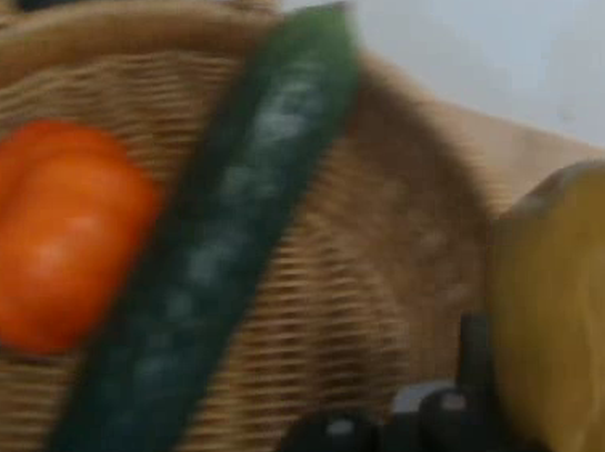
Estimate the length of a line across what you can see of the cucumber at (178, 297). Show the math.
Actual size ≈ 3.4 cm
Endpoints: (132, 274), (236, 327)
Apparent size = √((236 - 132)² + (327 - 274)²) = 117 px
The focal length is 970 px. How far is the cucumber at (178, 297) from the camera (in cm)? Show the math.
Distance = focal length · actual size / apparent size = 970 · 3.4 / 117 = 28.2 cm
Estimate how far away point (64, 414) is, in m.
0.277
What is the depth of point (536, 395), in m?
0.134
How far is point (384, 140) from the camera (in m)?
0.339
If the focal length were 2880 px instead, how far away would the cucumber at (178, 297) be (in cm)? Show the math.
Distance = focal length · actual size / apparent size = 2880 · 3.4 / 117 = 83.7 cm
